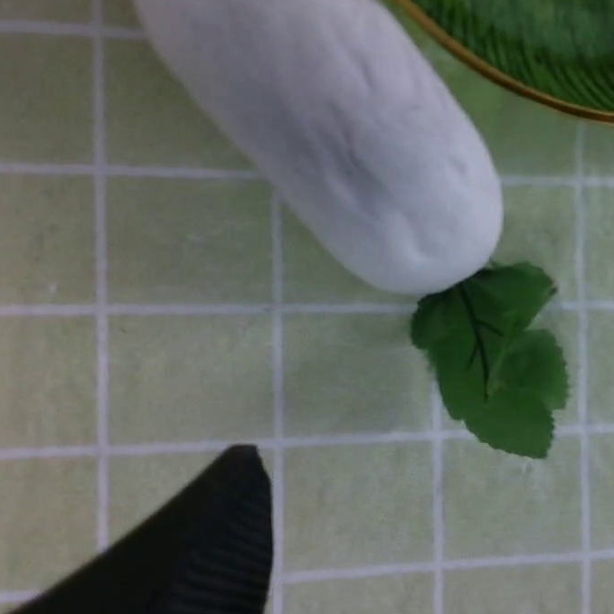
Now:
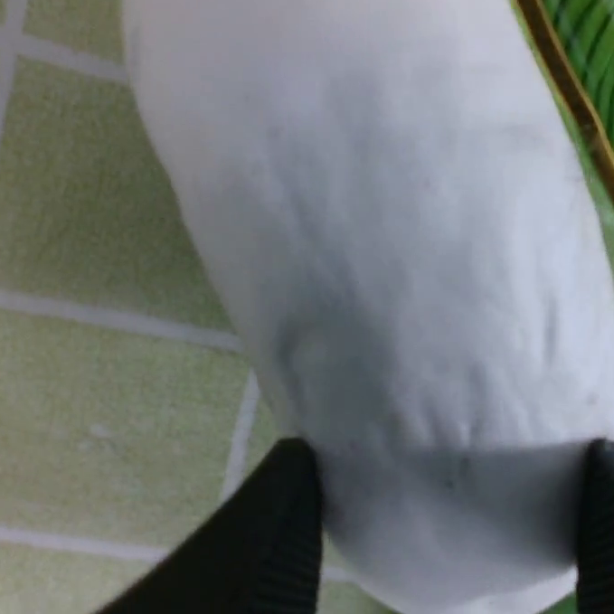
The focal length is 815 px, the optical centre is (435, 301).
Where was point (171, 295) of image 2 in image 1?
[215, 148]
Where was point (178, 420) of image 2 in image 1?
[236, 225]
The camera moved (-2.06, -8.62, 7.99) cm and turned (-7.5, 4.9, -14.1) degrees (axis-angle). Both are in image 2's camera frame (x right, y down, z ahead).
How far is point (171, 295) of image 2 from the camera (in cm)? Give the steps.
Match in image 1: (215, 148)
Lens distortion: small
Without the rotation = (215, 148) rotated by (7.5, -4.9, 14.1) degrees = (190, -32)
Shift in y = -32 - 295 = -327 px
Pixels from centre = -32 - 301 = -333 px
Depth = (focal length * move down - pixels from centre * move ahead) / shift = (815 * (-8.62) - (-333) * 7.99) / (-327) = (-7025.3 - (-2660.67)) / (-327) = -4364.63 / (-327) = 13.3 cm
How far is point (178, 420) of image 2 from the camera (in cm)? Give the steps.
Match in image 1: (236, 225)
Lens distortion: small
Without the rotation = (236, 225) rotated by (7.5, -4.9, 14.1) degrees = (194, 55)
Shift in y = 55 - 420 = -365 px
Pixels from centre = 55 - 301 = -246 px
Depth = (focal length * move down - pixels from centre * move ahead) / shift = (815 * (-8.62) - (-246) * 7.99) / (-365) = (-7025.3 - (-1965.54)) / (-365) = -5059.76 / (-365) = 13.9 cm
